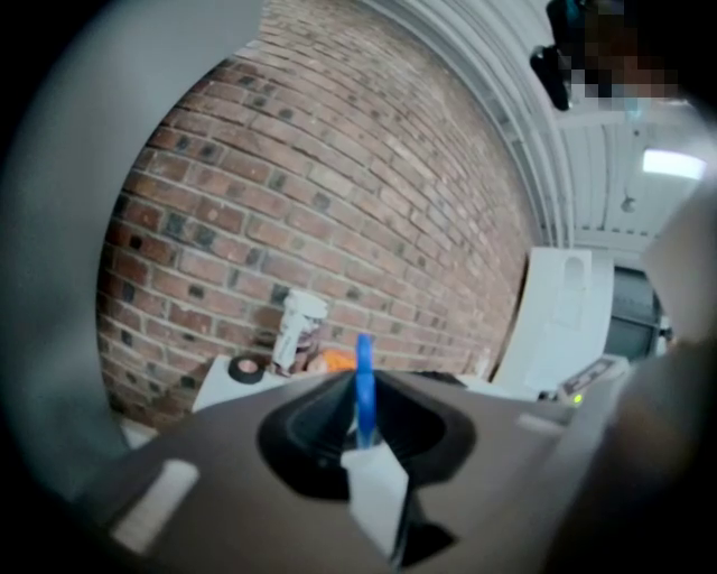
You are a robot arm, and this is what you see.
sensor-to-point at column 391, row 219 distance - 45.8 centimetres.
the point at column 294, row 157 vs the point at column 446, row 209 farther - The point at column 446, row 209.
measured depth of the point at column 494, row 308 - 92.1 centimetres.
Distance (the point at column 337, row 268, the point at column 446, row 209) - 47.8 centimetres.
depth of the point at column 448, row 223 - 57.6 centimetres.
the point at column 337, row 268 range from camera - 41.2 centimetres.
